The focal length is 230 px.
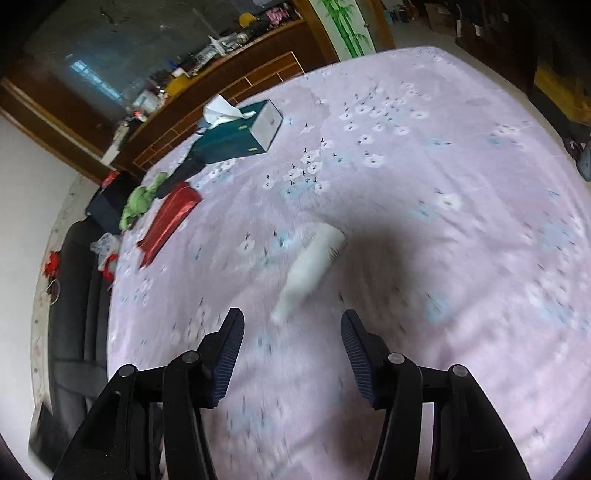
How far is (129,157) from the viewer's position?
90.8 cm

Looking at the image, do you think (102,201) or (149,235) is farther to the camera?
(102,201)

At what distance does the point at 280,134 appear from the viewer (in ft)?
1.08

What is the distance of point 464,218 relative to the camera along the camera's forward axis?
164mm

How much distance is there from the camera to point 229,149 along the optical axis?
33.4 cm

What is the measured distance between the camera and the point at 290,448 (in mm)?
157

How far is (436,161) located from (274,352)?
0.26m

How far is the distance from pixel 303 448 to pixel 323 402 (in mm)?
55

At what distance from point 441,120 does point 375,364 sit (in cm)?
30.2

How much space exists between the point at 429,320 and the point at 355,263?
0.09 meters

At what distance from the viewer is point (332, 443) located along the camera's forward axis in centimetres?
14.5

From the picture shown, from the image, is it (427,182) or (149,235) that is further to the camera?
(149,235)

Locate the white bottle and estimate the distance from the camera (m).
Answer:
(310, 270), 0.195 m

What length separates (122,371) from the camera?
0.06 metres

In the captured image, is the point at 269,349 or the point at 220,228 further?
the point at 220,228

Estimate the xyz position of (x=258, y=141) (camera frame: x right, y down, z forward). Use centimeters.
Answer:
(-4.9, -16.6, 30.3)

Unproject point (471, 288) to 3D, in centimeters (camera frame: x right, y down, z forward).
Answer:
(15.0, 2.8, 14.3)

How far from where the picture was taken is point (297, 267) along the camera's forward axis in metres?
0.20
